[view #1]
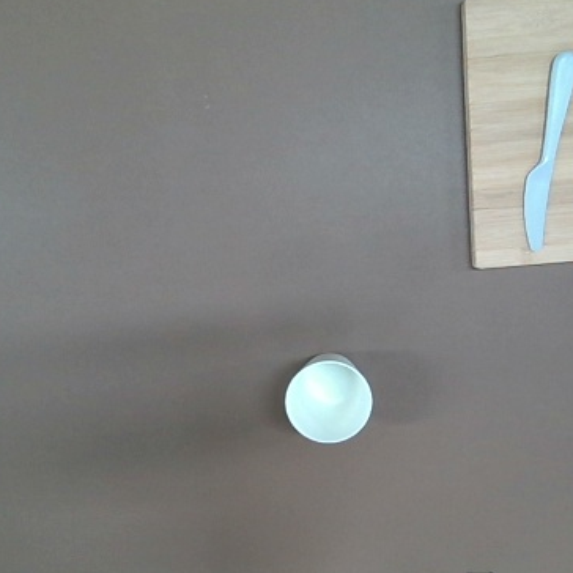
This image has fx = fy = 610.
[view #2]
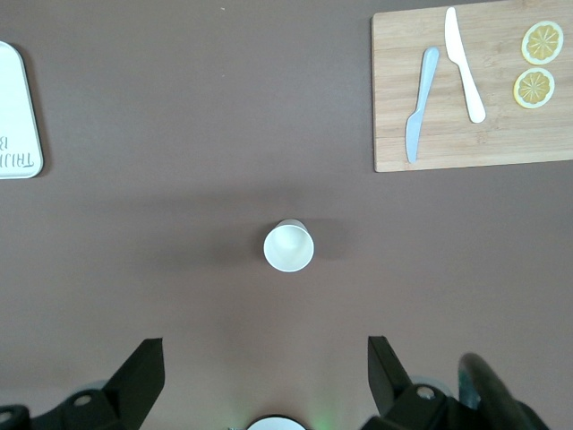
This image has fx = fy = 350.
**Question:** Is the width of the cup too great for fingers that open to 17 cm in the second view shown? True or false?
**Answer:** False

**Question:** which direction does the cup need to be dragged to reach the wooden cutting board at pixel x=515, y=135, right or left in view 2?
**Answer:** Right

